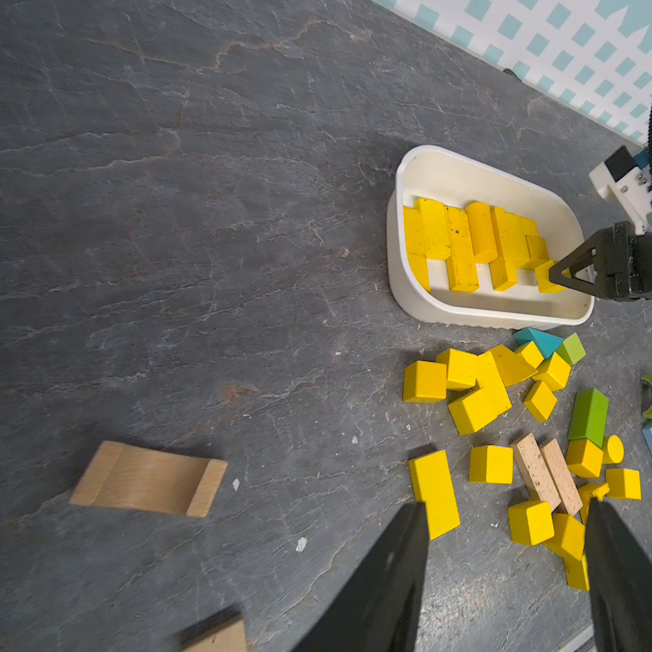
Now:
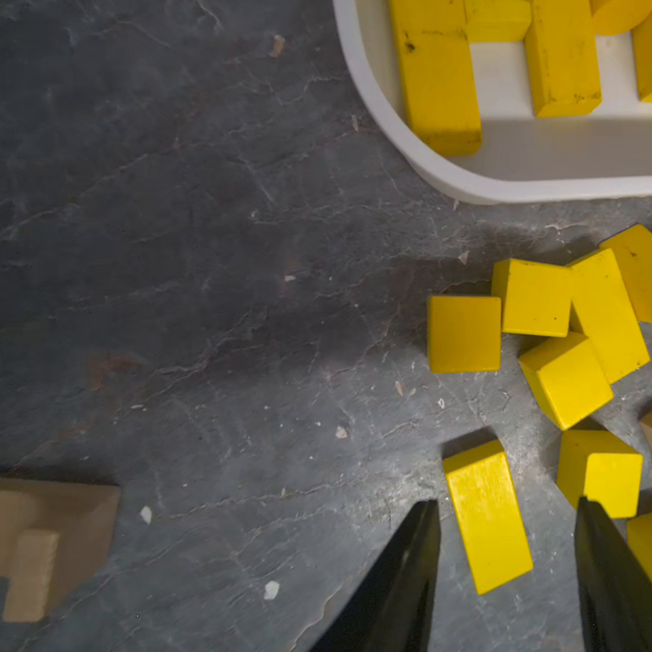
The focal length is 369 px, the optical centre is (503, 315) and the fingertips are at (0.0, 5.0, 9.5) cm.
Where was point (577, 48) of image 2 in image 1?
[469, 266]
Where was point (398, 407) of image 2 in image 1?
[386, 427]
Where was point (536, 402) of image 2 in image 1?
[457, 430]
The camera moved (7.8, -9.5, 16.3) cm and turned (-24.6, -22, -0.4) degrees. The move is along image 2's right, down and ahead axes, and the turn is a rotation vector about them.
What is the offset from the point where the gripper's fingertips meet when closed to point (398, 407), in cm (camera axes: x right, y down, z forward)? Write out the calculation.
In image 1: (386, 427)
Lens distortion: small
With the camera's turn undone = (386, 427) rotated by (24.6, 22, 0.4) degrees = (535, 262)
Parallax in y = 262 - 407 = -145 px
Pixels from centre = 262 - 315 = -53 px
Depth = (focal length * move down - pixels from centre * move ahead) / parallax = (369 * (-9.5) - (-53) * 16.3) / (-145) = (-3505.5 - (-863.9)) / (-145) = -2641.6 / (-145) = 18.2 cm
Right of the camera ≈ -5.2 cm
Down from the camera ≈ 4.2 cm
From the fingertips = (right, down, depth) - fingertips = (-5.2, 4.2, 18.2) - (0.0, 5.0, 9.5) = (-5.2, -0.8, 8.7) cm
Would the fingertips close on that exact spot? no
